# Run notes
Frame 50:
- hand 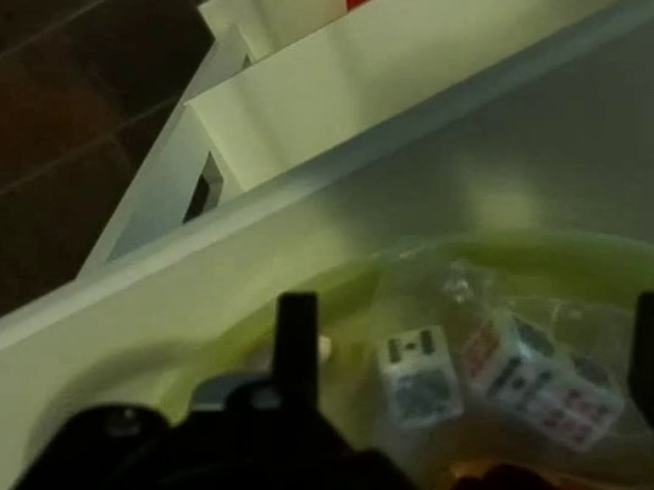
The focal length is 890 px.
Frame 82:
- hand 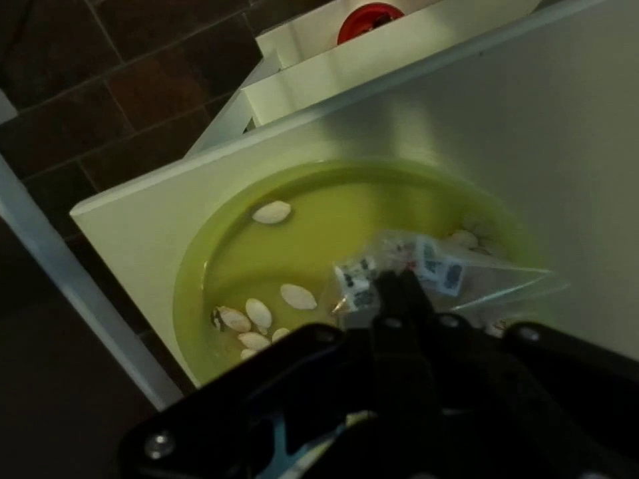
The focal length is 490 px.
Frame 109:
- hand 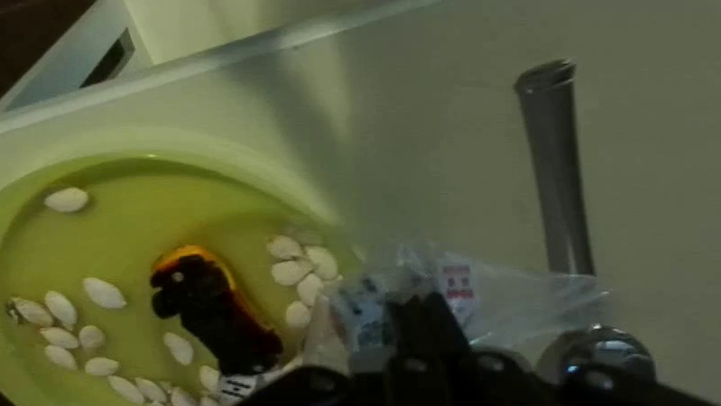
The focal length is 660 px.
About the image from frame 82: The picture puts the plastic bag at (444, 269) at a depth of 18.6 cm.
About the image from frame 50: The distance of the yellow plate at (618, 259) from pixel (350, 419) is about 7.1 cm.
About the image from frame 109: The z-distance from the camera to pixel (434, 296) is 16.2 cm.
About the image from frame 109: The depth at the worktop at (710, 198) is 27.5 cm.
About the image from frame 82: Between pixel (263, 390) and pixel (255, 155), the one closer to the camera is pixel (263, 390).
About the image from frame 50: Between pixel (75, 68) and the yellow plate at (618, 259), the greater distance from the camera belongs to pixel (75, 68).
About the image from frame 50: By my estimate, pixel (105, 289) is 20.7 cm from the camera.
